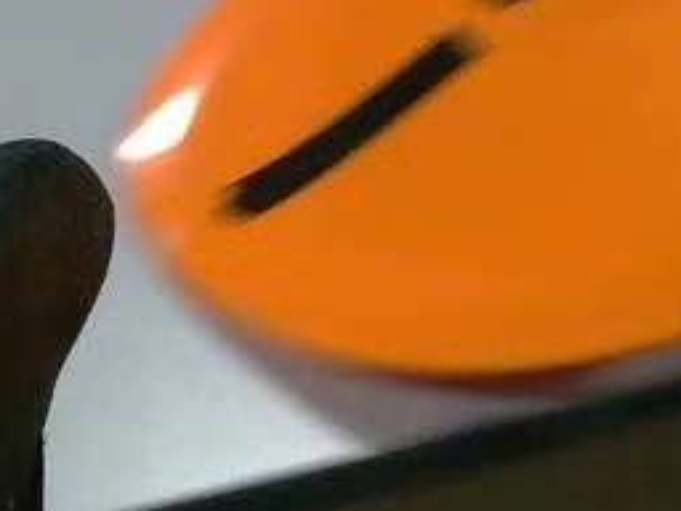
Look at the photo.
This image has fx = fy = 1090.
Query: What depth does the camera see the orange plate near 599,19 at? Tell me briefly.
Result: Looks like 0.274 metres.
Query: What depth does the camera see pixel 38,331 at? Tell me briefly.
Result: Looks like 0.085 metres.
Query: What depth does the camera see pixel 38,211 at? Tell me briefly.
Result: Looks like 0.085 metres.
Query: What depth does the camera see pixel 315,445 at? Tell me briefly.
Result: Looks like 0.243 metres.
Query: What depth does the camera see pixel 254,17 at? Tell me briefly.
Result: Looks like 0.343 metres.
